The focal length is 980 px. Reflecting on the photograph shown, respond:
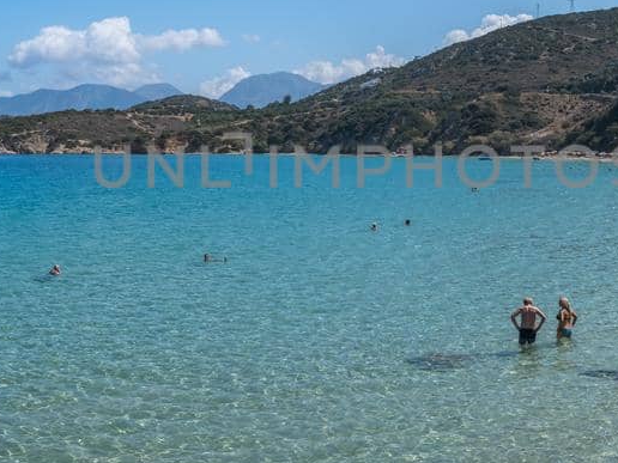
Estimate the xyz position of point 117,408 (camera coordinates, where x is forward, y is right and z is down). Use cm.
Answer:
(1431, -268, 249)

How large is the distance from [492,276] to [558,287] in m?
2.50

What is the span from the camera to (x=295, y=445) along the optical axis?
12626 mm

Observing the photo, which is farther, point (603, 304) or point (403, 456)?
point (603, 304)

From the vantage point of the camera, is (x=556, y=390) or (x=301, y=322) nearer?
(x=556, y=390)

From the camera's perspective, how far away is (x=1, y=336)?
19.1 m

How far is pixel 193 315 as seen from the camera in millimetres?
21253

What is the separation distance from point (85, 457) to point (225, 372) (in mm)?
4197

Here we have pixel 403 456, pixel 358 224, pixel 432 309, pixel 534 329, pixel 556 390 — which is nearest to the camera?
pixel 403 456

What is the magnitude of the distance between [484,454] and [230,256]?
19.9 meters

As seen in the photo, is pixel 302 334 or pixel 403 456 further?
pixel 302 334

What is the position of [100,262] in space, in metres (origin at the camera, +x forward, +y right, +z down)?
(29.90, -6.21, 0.89)

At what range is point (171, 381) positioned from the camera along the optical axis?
15.7 metres

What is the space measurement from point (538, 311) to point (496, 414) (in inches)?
175

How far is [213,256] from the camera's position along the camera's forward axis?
31207mm

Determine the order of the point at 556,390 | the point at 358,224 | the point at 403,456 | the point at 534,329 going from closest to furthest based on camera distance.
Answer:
1. the point at 403,456
2. the point at 556,390
3. the point at 534,329
4. the point at 358,224

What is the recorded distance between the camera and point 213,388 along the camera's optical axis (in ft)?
50.2

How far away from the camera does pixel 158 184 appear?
77749mm

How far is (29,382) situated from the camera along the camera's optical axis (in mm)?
15739

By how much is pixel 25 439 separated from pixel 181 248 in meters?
20.8

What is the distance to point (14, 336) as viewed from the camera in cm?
1911

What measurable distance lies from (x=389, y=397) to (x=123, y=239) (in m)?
23.4

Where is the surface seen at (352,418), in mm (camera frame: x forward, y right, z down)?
(13685, 622, 2553)
